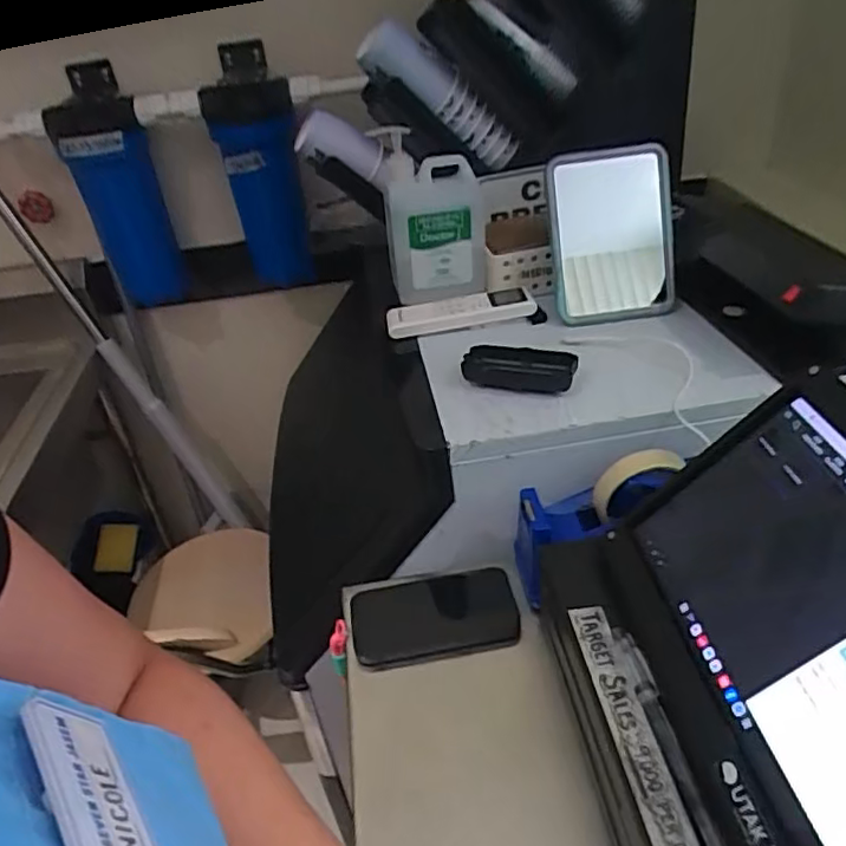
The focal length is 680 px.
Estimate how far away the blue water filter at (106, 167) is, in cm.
102.1
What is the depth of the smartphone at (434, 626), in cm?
61.6
